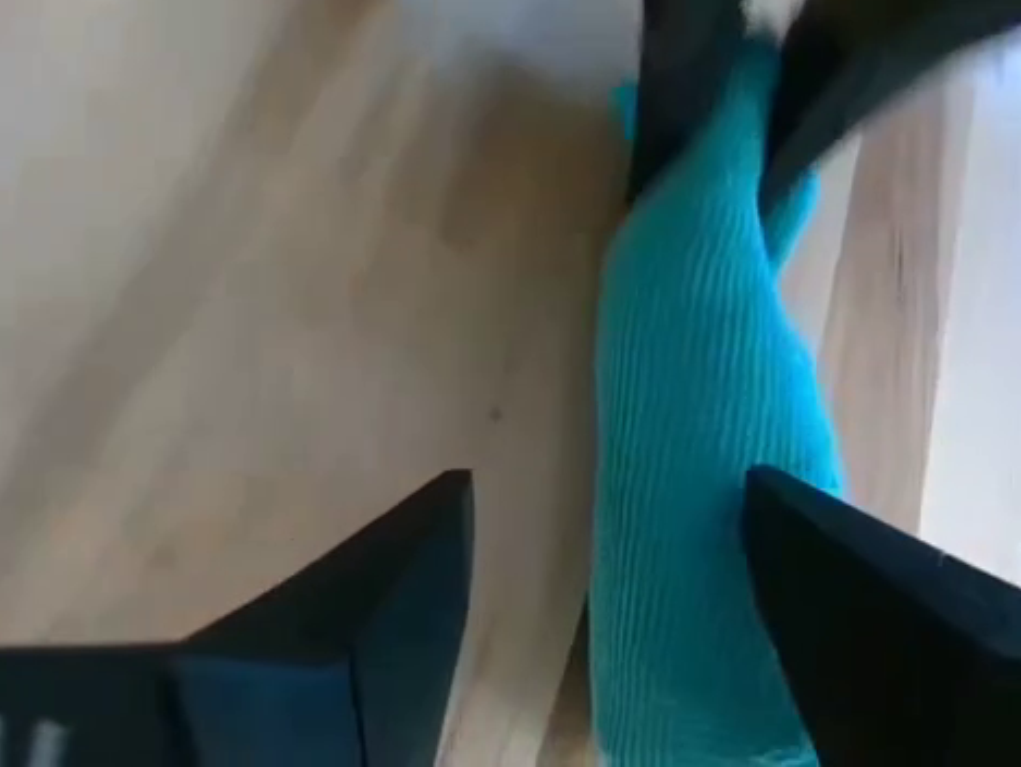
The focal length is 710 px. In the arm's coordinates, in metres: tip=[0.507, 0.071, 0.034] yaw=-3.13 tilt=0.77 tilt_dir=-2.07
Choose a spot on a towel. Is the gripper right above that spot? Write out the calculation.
Towel: at (691, 484)
Going straight down, the gripper lands at: (519, 518)
Error right in the picture ≈ 0.014 m
Error up in the picture ≈ 0.003 m
Picture right, in the arm's axes = (cos(yaw), sin(yaw)) = (cos(-3.13), sin(-3.13)) = (-1.000, -0.012)
Picture up, in the arm's axes = (-sin(yaw), cos(yaw)) = (0.012, -1.000)
Move = error right * picture right + error up * picture up = 0.014 * (-1.000, -0.012) + 0.003 * (0.012, -1.000) = (-0.014, -0.003) m
Goal = tip + move = (0.507, 0.071) + (-0.014, -0.003) = (0.493, 0.068) m
Length of the move = sqrt((-0.014)^2 + (-0.003)^2) = 0.014 m
Lined up (within 0.02 m)? 0.014 < 0.02, so yes
